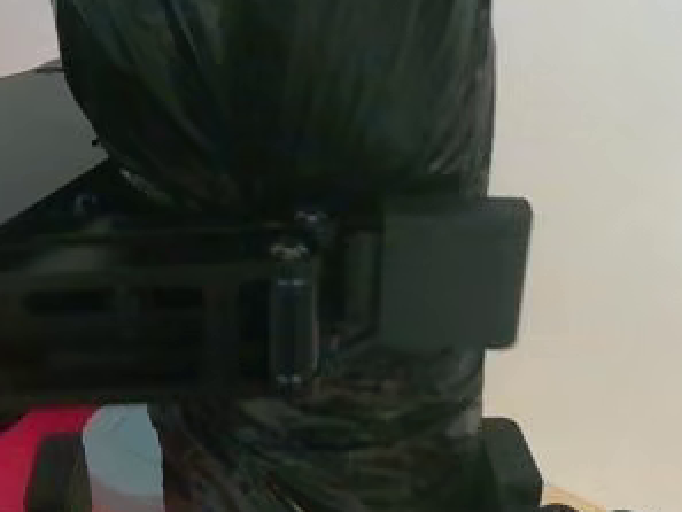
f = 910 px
Estimate depth: the spot at column 221, row 230. Give it in cm. Use a full sentence.
The z-distance from the camera to the spot at column 221, row 230 is 10.2 cm.
What's the camera's distance to the spot at column 373, row 92 (cm)? Use a full sentence.
The camera sees the spot at column 373, row 92 at a depth of 9.9 cm.
depth of the spot at column 217, row 391
Give it in cm. Use a full sentence.
In camera coordinates, the spot at column 217, row 391 has a depth of 10.2 cm.
Estimate, in the real 3D scene, the distance from the spot at column 221, row 230 to the spot at column 109, row 308. Give it in cm. Use a full sentence.
The vector from the spot at column 221, row 230 to the spot at column 109, row 308 has a length of 1.6 cm.
Range to the spot at column 301, row 453 (cm)? Use a full sentence.
Looking through the camera, the spot at column 301, row 453 is about 12.7 cm away.
Tell me the distance between the spot at column 217, row 391 and the spot at column 497, row 214. Give it in cm. Use a full sentence.
A string stretched from the spot at column 217, row 391 to the spot at column 497, row 214 would measure 3.8 cm.
How far does the spot at column 109, row 308 lie from the point of view of this shot (cm)? Use a full sentence.
The distance between the lens and the spot at column 109, row 308 is 9.6 cm.
If you measured straight from the spot at column 301, row 453 to the spot at column 125, row 290 with a ruler, what would you get (cm)? Use a full sentence.
The direct distance between the spot at column 301, row 453 and the spot at column 125, row 290 works out to 4.4 cm.
